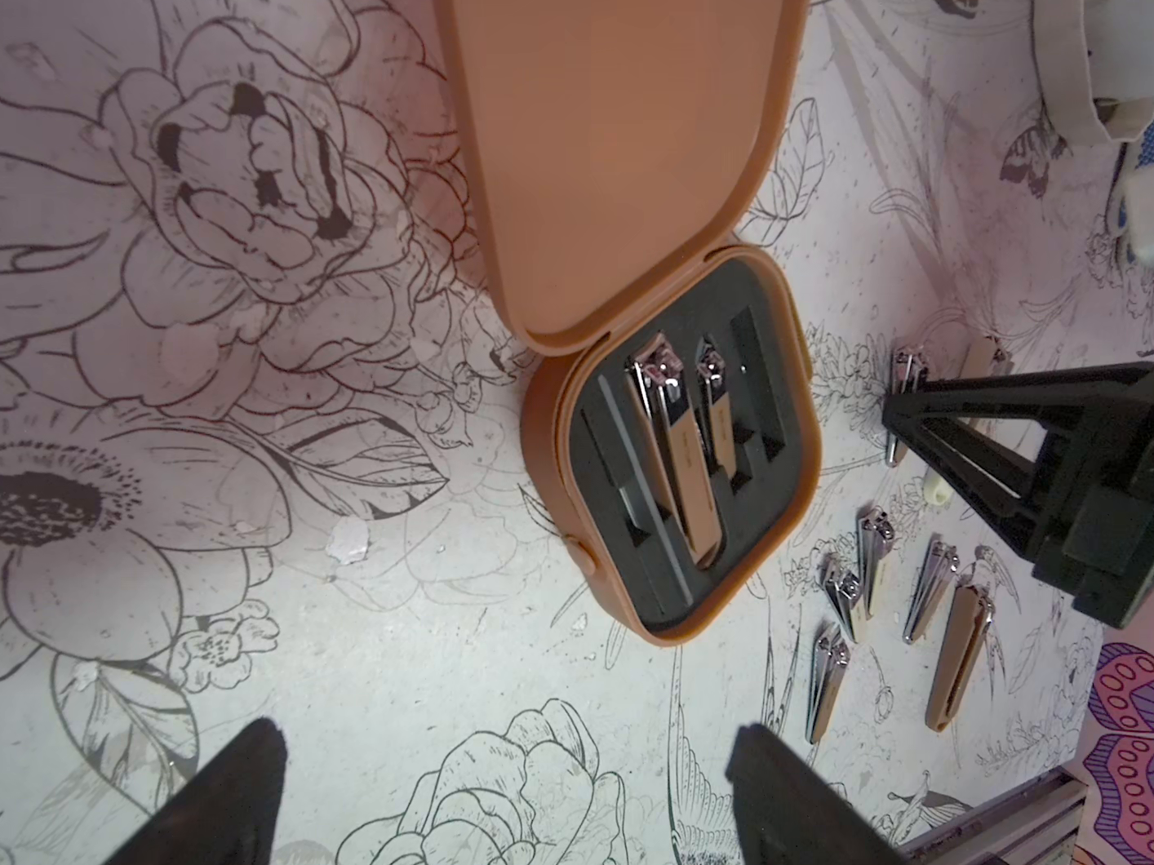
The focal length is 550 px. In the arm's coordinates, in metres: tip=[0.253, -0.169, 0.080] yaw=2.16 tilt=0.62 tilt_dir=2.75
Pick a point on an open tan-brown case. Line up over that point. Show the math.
Open tan-brown case: at (548, 472)
Going straight down, the gripper lands at: (385, 604)
Gap right in the picture ≈ 0.045 m
Gap up in the picture ≈ 0.034 m
Picture right, in the arm's axes = (cos(yaw), sin(yaw)) = (cos(2.16), sin(2.16)) = (-0.556, 0.831)
Picture up, in the arm's axes = (-sin(yaw), cos(yaw)) = (-0.831, -0.556)
Move = gap right × picture right + gap up × picture up = 0.045 × (-0.556, 0.831) + 0.034 × (-0.831, -0.556) = (-0.053, 0.018) m
Goal = tip + move = (0.253, -0.169) + (-0.053, 0.018) = (0.200, -0.151) m
Length of the move = √((-0.053)² + 0.018²) = 0.056 m
Lined up before the move (within 0.02 m)? 0.056 ≥ 0.02, so no
